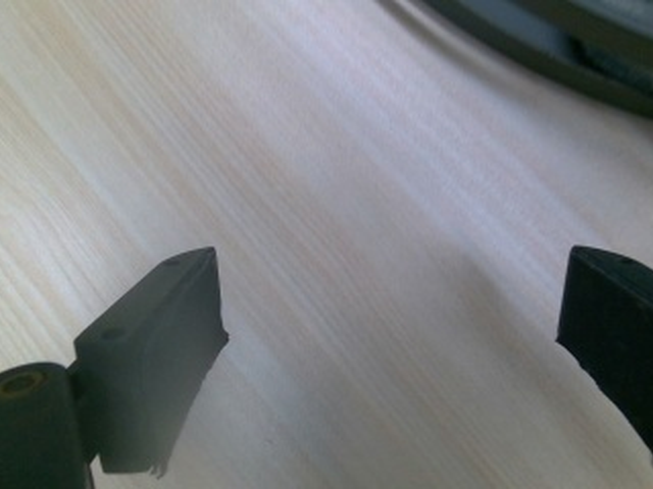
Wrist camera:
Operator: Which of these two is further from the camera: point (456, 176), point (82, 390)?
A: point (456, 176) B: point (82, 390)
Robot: A
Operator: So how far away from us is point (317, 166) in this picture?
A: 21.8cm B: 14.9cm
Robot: B
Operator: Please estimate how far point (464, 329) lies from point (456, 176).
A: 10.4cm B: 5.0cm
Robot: B
